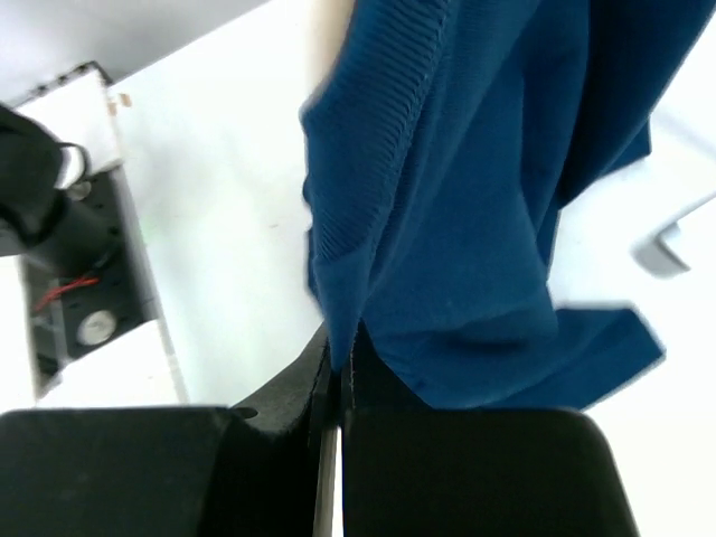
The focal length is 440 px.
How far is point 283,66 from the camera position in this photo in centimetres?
48.1

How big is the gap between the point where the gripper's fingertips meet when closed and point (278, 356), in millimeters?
185

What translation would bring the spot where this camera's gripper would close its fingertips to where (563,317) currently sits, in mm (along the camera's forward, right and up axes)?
(134, 136, -10)

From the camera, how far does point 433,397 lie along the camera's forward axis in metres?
0.252

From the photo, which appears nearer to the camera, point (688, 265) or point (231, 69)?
point (688, 265)

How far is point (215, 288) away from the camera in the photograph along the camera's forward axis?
1.190 ft

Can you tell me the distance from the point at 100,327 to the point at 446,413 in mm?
400

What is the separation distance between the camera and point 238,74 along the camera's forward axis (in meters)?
0.491

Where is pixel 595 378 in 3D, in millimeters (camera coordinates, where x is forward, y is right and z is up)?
(262, 141, -64)

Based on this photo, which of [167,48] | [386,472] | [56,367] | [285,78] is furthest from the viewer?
[167,48]

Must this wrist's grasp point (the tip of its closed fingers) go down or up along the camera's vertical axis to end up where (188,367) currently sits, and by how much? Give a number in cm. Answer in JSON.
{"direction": "down", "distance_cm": 5.3}

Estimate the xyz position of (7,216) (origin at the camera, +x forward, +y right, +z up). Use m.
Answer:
(0.298, -0.241, 0.038)

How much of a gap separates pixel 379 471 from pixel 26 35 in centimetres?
71.9

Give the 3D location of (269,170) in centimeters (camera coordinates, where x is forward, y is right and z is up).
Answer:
(41.1, -8.5, 9.4)

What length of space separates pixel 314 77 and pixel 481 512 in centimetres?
48.6

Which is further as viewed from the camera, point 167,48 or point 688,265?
point 167,48

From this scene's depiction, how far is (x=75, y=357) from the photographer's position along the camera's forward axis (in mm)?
359

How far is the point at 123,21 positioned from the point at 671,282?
2.193 feet

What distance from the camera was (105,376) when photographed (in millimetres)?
345

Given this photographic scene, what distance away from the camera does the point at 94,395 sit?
1.116 feet

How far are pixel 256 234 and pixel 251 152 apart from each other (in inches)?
3.83

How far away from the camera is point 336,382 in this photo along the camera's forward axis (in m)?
0.093

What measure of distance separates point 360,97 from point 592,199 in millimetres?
296

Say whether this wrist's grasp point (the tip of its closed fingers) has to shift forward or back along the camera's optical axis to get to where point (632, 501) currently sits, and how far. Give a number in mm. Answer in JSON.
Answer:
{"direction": "forward", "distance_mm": 84}

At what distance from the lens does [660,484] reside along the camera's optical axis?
0.234 m

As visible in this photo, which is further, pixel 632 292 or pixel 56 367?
pixel 56 367

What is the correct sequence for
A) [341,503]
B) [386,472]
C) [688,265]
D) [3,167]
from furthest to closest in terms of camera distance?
1. [3,167]
2. [688,265]
3. [341,503]
4. [386,472]
